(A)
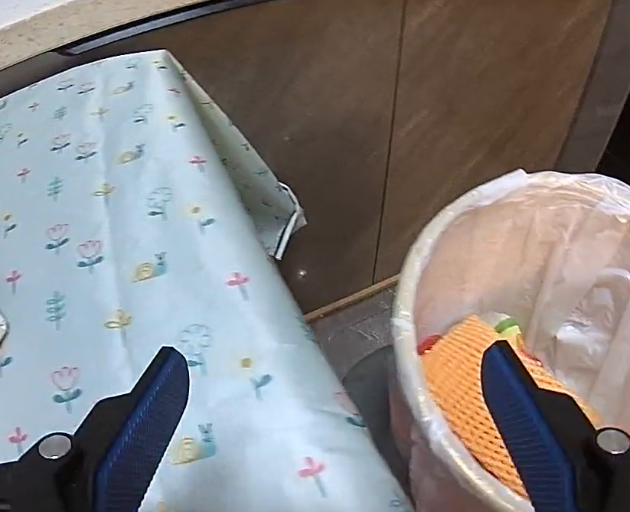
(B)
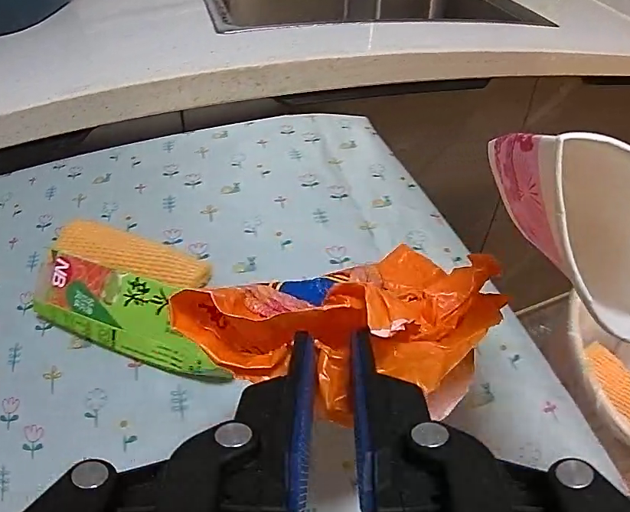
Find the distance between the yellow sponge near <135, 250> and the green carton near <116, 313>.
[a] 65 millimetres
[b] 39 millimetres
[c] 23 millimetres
a
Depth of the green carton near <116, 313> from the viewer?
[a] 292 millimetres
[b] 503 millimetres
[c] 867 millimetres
a
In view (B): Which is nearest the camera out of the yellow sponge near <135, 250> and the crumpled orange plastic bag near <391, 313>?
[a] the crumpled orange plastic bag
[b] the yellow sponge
a
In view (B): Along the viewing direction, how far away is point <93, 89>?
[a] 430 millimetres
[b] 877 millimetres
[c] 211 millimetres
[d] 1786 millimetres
a
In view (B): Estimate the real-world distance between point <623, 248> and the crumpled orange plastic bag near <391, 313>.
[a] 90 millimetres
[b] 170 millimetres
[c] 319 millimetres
a
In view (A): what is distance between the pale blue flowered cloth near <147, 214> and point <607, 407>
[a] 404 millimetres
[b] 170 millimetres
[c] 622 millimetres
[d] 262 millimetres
a
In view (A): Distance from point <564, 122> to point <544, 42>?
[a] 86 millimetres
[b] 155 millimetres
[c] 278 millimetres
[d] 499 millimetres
c
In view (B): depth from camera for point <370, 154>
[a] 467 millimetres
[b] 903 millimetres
a
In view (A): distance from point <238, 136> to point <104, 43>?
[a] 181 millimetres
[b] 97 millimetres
a
